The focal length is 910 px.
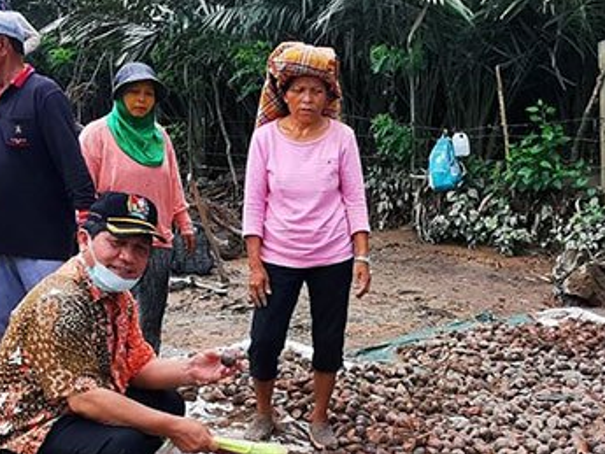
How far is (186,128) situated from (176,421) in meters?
9.97

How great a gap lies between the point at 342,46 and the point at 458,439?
6.82 metres

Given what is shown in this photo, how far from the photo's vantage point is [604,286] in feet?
21.6

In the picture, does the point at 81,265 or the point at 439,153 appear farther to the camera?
the point at 439,153

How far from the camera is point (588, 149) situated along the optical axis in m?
8.43

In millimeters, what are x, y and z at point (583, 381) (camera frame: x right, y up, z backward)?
(1422, -782, -4488)

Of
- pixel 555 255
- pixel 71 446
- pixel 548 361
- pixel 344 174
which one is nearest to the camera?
pixel 71 446

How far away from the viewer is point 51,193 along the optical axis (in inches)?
137

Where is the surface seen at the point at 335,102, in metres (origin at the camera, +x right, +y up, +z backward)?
(0.13, 0.47, -3.48)

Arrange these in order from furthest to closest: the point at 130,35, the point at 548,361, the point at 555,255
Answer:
1. the point at 130,35
2. the point at 555,255
3. the point at 548,361

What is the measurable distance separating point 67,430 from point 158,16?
883 centimetres

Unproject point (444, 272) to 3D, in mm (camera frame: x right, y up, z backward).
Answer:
(1225, -392, -7783)

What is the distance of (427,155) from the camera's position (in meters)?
9.43

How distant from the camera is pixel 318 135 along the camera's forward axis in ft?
11.4

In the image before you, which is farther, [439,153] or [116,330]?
[439,153]

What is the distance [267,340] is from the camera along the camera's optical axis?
136 inches

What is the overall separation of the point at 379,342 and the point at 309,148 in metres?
2.13

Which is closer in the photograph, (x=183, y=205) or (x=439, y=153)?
(x=183, y=205)

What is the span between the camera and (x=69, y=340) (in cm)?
263

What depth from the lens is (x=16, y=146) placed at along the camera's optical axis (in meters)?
3.42

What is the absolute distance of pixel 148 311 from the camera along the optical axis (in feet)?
12.8

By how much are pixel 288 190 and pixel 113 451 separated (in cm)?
123

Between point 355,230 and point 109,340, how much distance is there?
1.12 meters
